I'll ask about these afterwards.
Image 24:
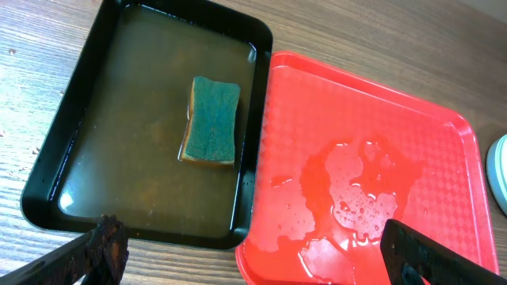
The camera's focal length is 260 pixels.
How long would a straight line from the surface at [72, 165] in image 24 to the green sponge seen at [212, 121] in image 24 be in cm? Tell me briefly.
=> Around 13.9 centimetres.
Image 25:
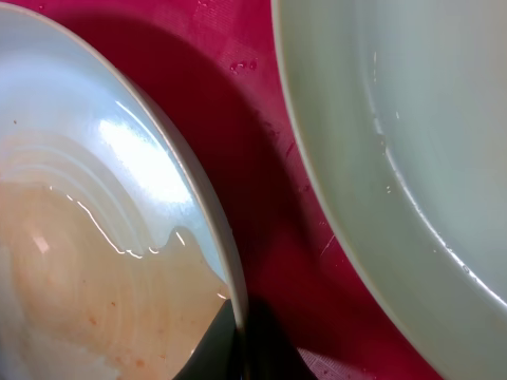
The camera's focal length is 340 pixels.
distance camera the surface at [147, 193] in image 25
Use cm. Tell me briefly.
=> Roughly 10.7 centimetres.
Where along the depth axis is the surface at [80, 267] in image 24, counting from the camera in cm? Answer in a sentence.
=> The camera is 6.9 centimetres from the surface at [80, 267] in image 24.
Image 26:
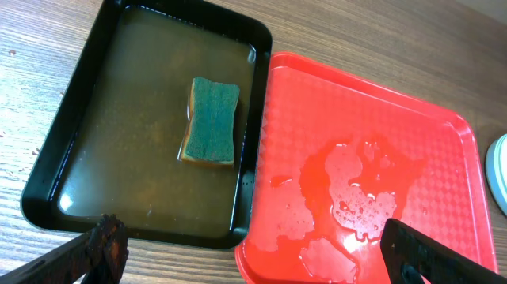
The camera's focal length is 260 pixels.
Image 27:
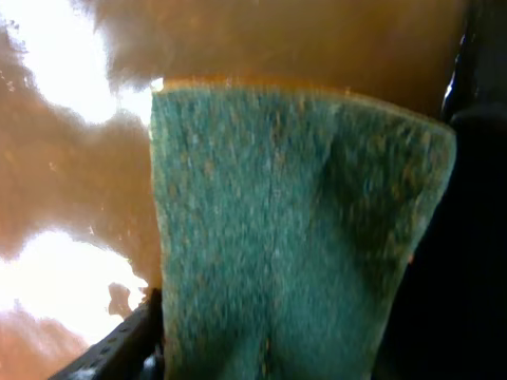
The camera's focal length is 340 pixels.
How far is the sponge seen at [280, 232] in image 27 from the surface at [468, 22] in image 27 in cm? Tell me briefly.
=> Approximately 6.3 centimetres.
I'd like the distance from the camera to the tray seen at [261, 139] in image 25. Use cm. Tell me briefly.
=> 9.3 centimetres from the camera.
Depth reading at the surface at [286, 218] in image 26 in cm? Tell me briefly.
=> 30.1 centimetres from the camera.
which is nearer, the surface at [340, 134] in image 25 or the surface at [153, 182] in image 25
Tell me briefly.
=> Closer: the surface at [340, 134] in image 25
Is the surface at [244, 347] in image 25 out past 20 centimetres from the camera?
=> no
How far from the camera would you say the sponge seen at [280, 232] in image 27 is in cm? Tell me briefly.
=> 6.7 centimetres, roughly.
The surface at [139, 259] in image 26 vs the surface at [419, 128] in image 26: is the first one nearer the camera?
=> yes
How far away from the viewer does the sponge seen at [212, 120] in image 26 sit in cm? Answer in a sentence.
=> That's 27.5 centimetres.
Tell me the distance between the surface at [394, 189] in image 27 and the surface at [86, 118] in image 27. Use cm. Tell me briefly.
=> About 7.1 centimetres apart.
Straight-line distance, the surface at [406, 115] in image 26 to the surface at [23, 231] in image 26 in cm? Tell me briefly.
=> Looks like 50.5 centimetres.
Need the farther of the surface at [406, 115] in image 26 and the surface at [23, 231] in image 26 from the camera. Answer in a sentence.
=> The surface at [406, 115] in image 26 is farther.
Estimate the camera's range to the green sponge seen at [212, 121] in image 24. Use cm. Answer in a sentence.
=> It's about 27.4 centimetres away.
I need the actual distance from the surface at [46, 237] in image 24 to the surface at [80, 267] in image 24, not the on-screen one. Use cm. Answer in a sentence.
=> The distance is about 21.1 centimetres.
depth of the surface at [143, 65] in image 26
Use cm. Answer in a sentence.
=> The camera is 29.4 centimetres from the surface at [143, 65] in image 26.
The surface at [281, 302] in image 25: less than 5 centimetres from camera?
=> no
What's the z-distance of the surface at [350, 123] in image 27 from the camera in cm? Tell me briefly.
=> About 6.0 centimetres from the camera.
